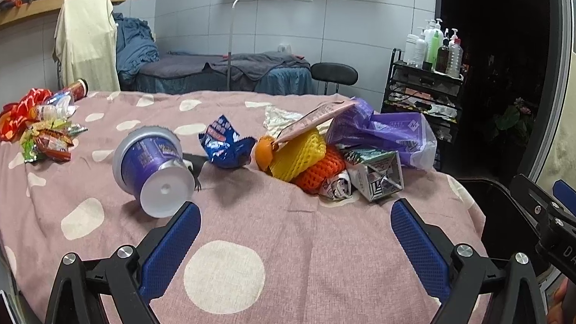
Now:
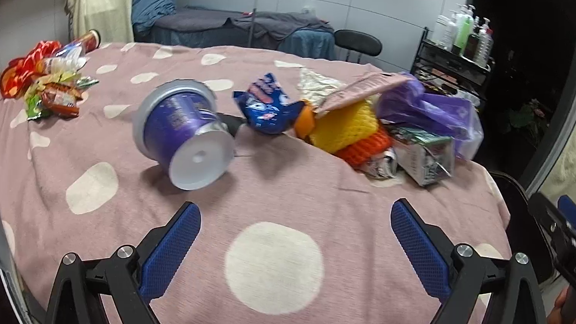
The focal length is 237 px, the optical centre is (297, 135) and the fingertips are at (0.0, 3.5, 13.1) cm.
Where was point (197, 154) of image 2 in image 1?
[163, 186]
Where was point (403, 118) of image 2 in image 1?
[354, 141]
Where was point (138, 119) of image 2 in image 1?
[116, 160]
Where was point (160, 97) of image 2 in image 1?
[132, 141]
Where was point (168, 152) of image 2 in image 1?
[139, 186]
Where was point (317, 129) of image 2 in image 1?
[275, 161]
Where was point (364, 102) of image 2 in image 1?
[314, 131]
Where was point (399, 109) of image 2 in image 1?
[348, 132]
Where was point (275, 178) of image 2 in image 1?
[232, 205]
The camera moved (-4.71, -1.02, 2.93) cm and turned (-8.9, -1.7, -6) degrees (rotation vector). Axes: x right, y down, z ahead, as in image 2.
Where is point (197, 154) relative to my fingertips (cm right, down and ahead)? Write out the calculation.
In image 1: (163, 186)
Lens distortion: too large to triangulate
Depth ≈ 17.7 cm
Right of the camera ≈ -8.0 cm
Down from the camera ≈ 1.5 cm
From the fingertips = (right, down, depth) - fingertips = (-8.0, 1.5, 17.7) - (0.0, 3.5, 13.1) = (-8.0, -2.0, 4.6) cm
Would the fingertips close on that exact spot? no
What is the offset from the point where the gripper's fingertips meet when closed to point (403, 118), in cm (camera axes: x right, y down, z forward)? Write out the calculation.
In image 1: (354, 141)
Lens distortion: too large to triangulate
Depth ≈ 27.3 cm
Right of the camera ≈ 13.3 cm
Down from the camera ≈ -2.0 cm
From the fingertips = (right, down, depth) - fingertips = (13.3, -2.0, 27.3) - (0.0, 3.5, 13.1) = (13.3, -5.5, 14.2) cm
Would the fingertips close on that exact spot? no
